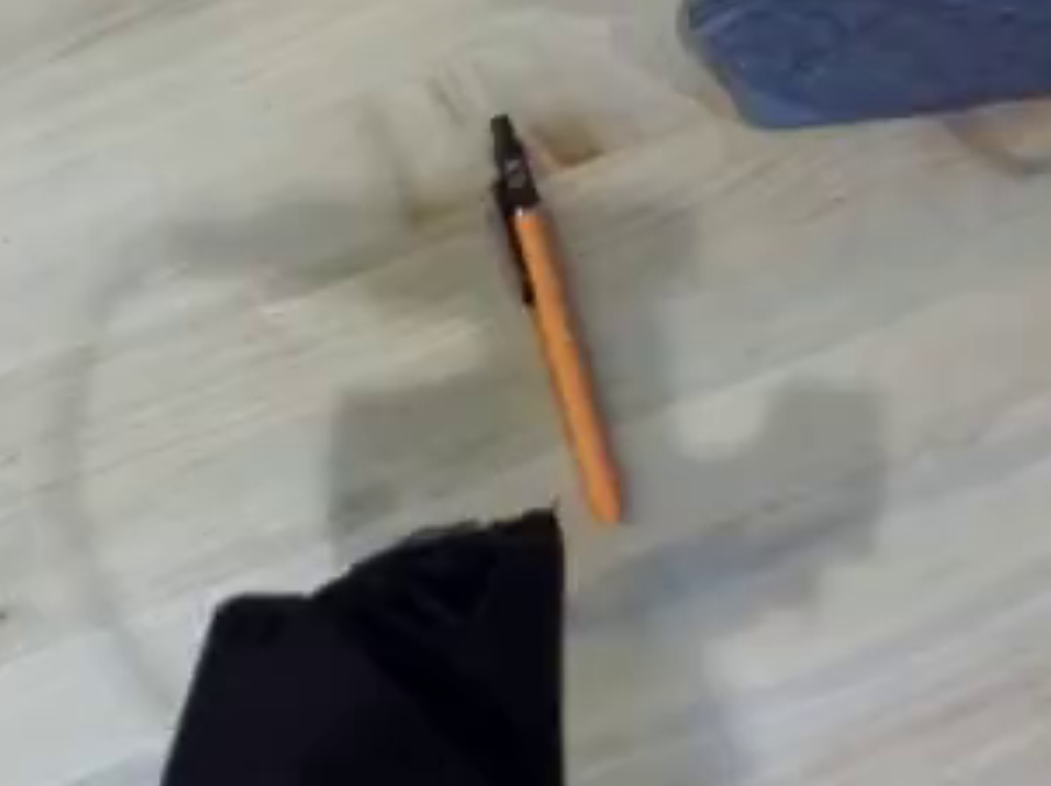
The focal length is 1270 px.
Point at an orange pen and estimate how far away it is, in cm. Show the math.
Pixel: (513, 189)
Edge pixels: (497, 121), (607, 520)
Apparent span = √((607 - 497)² + (520 - 121)²) = 414 px
Physical span ≈ 14.2 cm
Distance = focal length · physical span / apparent span = 1270 · 14.2 / 414 = 43.6 cm
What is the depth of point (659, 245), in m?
0.447
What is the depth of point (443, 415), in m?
0.444
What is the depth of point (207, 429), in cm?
43.4
